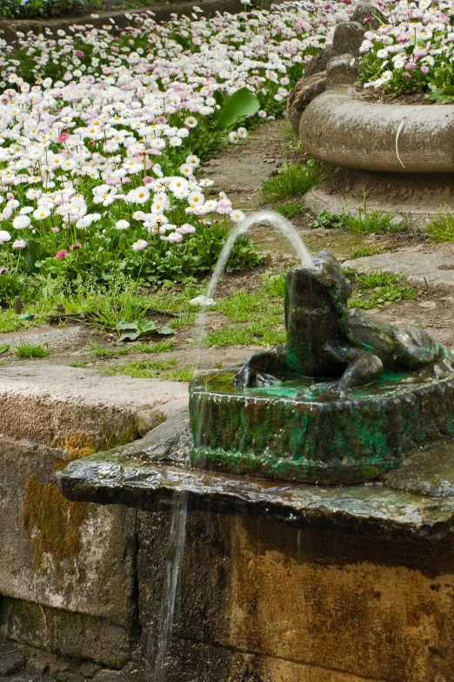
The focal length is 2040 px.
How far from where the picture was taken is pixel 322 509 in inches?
195

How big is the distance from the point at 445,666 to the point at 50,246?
27.3 ft

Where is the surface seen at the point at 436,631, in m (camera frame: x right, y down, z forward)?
(0.56, 0.77, 5.43)

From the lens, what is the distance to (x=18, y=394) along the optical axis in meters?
7.32

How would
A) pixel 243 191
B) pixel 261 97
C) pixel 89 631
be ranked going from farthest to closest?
pixel 261 97 → pixel 243 191 → pixel 89 631

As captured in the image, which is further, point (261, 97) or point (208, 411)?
point (261, 97)

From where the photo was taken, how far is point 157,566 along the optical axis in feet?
21.4

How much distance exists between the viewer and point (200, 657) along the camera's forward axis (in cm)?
634

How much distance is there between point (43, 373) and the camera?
7891 millimetres

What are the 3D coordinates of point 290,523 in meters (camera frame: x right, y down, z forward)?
(0.16, 0.45, 5.05)

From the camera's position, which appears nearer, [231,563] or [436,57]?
[231,563]

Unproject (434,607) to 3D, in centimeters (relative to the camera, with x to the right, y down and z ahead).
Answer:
(55, 70, 540)

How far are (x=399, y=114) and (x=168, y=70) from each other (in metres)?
7.55

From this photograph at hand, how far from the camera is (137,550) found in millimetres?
6645

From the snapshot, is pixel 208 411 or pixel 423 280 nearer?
pixel 208 411

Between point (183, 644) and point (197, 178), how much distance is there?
11203 millimetres

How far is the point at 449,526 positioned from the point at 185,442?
4.37 ft

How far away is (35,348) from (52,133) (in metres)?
7.14

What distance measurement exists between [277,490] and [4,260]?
8241 mm

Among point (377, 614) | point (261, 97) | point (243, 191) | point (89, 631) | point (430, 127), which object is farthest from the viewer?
point (261, 97)

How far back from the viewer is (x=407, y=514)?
4.77 metres

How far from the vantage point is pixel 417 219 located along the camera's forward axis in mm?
13391

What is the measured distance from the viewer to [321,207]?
48.8ft
